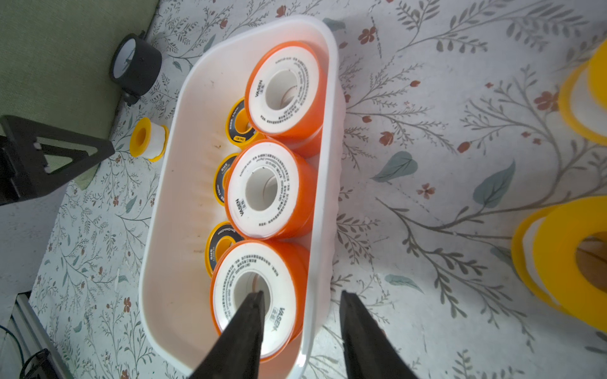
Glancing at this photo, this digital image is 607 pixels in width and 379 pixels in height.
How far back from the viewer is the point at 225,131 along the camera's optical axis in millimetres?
238

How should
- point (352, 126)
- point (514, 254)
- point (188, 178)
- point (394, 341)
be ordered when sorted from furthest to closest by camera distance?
point (188, 178), point (352, 126), point (394, 341), point (514, 254)

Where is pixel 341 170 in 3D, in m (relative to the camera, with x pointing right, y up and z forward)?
(0.036, 0.013, 0.189)

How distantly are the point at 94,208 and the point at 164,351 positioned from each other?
15.13 inches

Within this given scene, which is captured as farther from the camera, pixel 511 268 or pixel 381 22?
pixel 381 22

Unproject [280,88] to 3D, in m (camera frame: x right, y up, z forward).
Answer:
(-0.017, 0.077, 0.182)

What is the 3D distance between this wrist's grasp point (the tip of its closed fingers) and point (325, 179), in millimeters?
63

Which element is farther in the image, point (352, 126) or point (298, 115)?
point (352, 126)

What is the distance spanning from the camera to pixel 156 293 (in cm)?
18.4

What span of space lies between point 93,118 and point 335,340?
0.509 meters

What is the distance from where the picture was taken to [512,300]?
0.125 metres

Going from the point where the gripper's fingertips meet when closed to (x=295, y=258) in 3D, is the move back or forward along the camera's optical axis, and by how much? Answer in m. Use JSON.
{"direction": "forward", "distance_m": 0.056}

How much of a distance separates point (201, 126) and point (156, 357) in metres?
0.257

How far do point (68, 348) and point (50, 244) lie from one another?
238 mm

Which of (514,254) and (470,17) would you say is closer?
(514,254)

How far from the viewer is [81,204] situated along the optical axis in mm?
426

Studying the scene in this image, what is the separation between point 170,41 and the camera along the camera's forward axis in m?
0.384

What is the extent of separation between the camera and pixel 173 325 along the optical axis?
177mm

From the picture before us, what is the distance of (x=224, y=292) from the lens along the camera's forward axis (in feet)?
0.508

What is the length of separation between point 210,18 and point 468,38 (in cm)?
35.6

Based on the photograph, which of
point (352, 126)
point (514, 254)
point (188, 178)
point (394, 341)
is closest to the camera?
point (514, 254)

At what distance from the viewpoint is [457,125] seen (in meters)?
0.155

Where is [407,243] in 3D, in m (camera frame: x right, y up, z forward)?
(0.078, -0.040, 0.156)

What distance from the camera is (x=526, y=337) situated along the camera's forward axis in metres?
0.120

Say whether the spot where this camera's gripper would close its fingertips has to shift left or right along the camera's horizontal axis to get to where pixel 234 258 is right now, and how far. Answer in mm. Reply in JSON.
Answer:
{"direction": "left", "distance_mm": 49}

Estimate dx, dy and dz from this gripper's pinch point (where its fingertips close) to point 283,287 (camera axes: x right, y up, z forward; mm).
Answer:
(-12, -11, 43)

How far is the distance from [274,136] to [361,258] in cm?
11.4
